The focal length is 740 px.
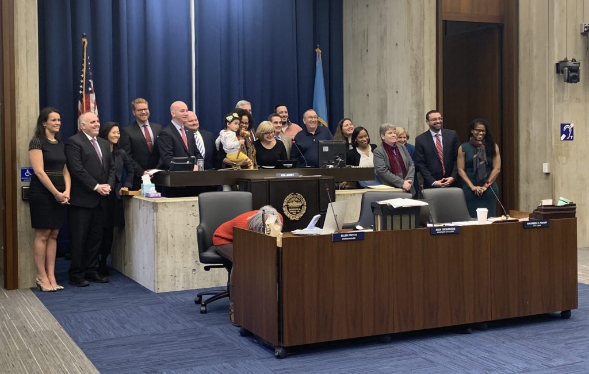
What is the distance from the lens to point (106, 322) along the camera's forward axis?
5.14 meters

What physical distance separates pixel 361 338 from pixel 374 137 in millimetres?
5077

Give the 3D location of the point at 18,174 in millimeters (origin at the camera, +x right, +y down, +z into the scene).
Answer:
(-2427, -111, 6469)

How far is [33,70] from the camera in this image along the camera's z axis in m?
6.55

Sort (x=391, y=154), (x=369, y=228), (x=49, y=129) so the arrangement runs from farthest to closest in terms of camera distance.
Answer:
(x=391, y=154) → (x=49, y=129) → (x=369, y=228)

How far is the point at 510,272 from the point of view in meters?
4.86

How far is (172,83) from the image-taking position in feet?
29.0

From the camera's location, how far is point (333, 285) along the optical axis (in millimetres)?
4293

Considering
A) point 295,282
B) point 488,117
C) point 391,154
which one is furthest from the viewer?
point 488,117

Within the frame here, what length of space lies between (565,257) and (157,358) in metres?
2.83

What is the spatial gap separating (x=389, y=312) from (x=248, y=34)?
560 cm

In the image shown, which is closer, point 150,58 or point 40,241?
point 40,241

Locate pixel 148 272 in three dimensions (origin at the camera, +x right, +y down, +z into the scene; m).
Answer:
(-1.28, 0.75, 6.44)

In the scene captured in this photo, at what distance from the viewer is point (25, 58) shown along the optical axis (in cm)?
650

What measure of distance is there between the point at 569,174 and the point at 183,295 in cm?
500

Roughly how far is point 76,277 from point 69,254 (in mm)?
1535

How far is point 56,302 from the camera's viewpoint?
230 inches

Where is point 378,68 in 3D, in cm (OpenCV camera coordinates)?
(104, -149, 917)

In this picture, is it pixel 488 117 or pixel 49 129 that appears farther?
pixel 488 117

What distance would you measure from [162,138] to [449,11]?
13.8ft

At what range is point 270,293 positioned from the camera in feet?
13.9

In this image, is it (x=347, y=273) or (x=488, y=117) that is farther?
(x=488, y=117)

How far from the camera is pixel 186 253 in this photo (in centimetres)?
639
